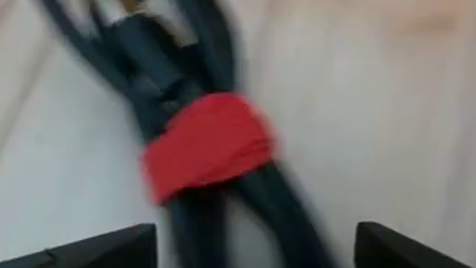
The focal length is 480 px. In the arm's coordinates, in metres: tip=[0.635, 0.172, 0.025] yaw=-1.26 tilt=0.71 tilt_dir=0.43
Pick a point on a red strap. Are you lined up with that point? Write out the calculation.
Red strap: pixel (214, 144)
Where the gripper would land if it went straight down: (256, 255)
Error right in the picture ≈ -0.007 m
Error up in the picture ≈ 0.018 m
Picture right, in the arm's axes = (cos(yaw), sin(yaw)) = (cos(-1.26), sin(-1.26)) = (0.306, -0.952)
Picture up, in the arm's axes = (-sin(yaw), cos(yaw)) = (0.952, 0.306)
Move = error right × picture right + error up × picture up = -0.007 × (0.306, -0.952) + 0.018 × (0.952, 0.306) = (0.015, 0.012) m
New position = tip + move = (0.635, 0.172) + (0.015, 0.012) = (0.650, 0.184) m
Distance to move = √(0.015² + 0.012²) = 0.019 m
Lined up (within 0.02 m)? 0.019 < 0.02, so yes
